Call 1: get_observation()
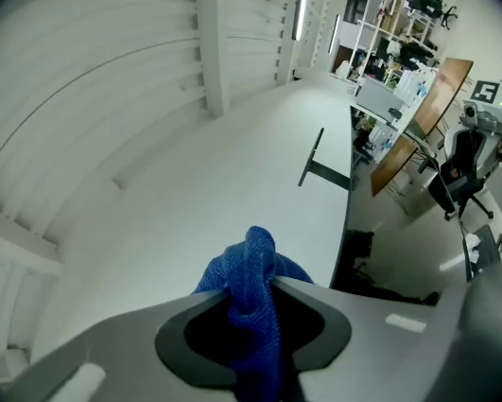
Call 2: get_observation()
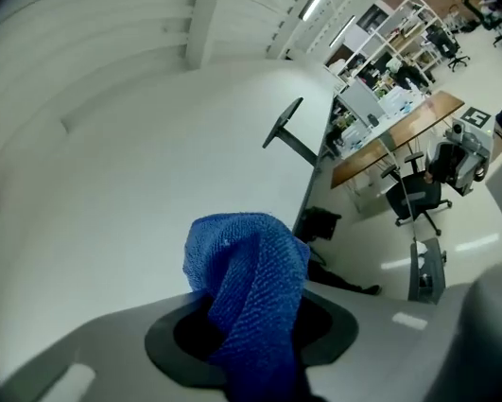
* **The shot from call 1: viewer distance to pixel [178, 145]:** 103.1 centimeters.
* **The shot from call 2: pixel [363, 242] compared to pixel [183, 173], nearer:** Pixel [183, 173].
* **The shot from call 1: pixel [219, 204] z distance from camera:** 80.3 centimeters.
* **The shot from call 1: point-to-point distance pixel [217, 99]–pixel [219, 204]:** 102.9 centimeters.
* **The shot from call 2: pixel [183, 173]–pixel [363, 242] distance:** 227.6 centimeters.
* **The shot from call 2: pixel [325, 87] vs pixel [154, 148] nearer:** Pixel [154, 148].
